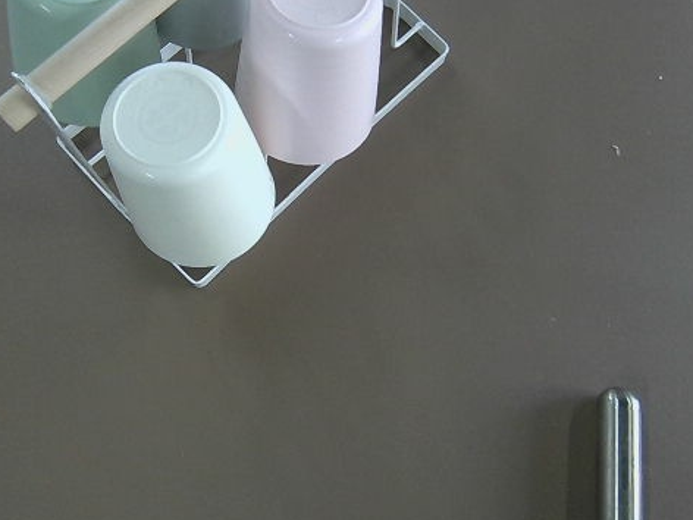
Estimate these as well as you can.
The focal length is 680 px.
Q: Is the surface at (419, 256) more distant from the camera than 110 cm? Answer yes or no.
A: No.
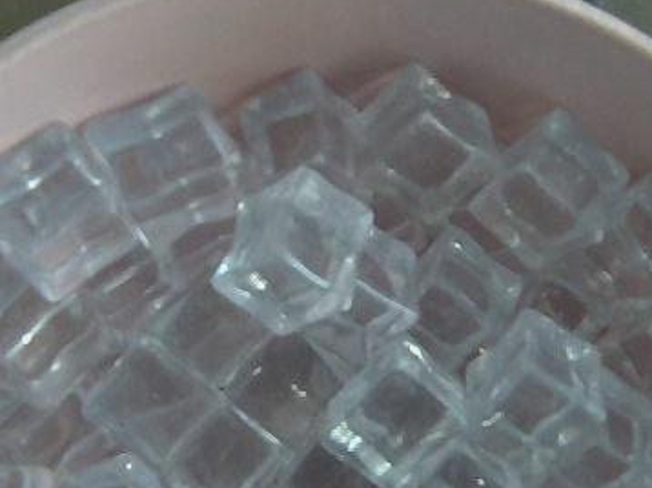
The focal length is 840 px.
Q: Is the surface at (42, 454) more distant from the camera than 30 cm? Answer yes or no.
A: No.
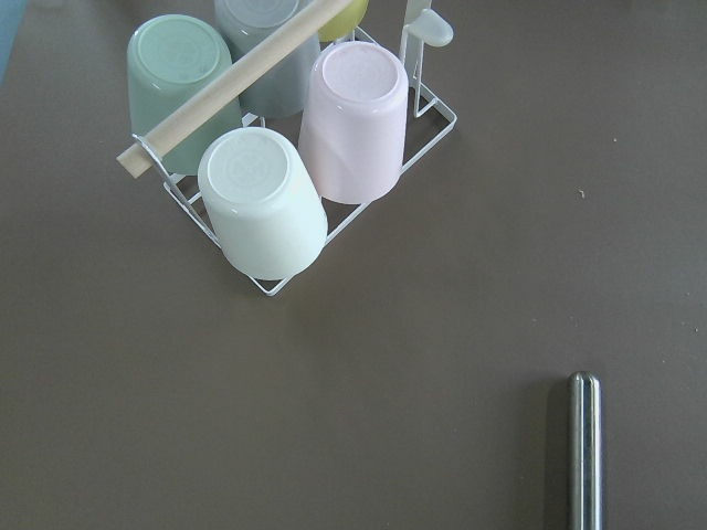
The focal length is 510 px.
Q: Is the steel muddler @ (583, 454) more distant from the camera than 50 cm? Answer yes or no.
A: No.
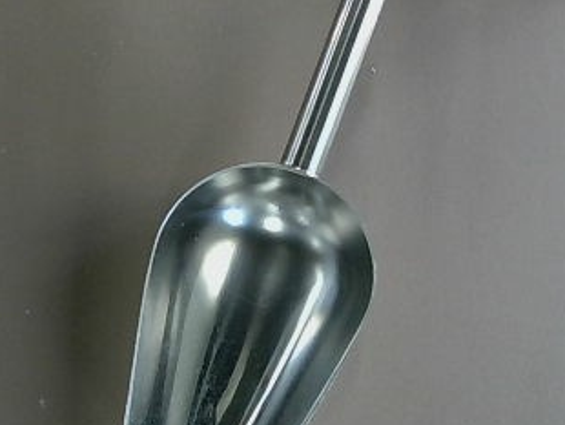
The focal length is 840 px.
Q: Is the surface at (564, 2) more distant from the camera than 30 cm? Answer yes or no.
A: Yes.
